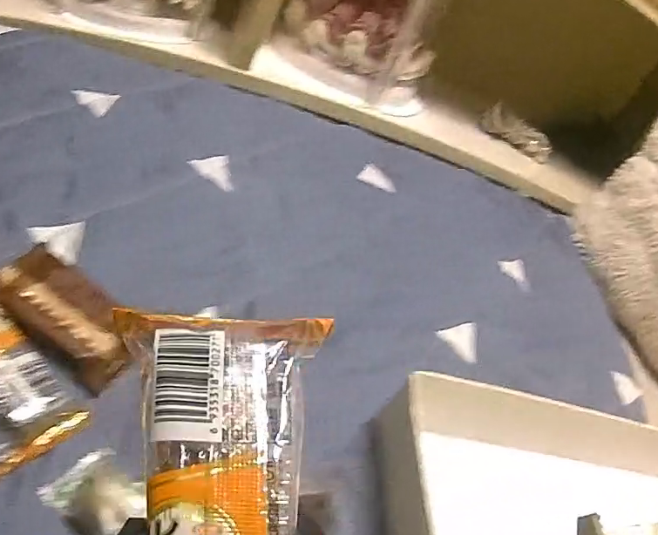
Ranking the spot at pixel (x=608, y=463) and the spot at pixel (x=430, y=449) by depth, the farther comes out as the spot at pixel (x=608, y=463).
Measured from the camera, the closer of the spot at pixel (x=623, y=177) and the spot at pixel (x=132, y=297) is the spot at pixel (x=132, y=297).
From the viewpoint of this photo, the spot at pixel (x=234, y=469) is 12.7 cm away.
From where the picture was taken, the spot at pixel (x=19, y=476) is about 27.0 cm away.
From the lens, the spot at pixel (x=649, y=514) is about 47.7 cm away.
